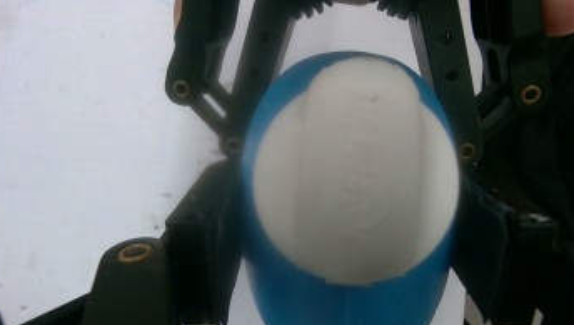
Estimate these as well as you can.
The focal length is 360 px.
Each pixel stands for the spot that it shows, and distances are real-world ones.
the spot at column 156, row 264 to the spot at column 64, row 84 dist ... 384 mm
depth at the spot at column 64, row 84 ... 380 mm
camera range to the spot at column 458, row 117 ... 106 mm
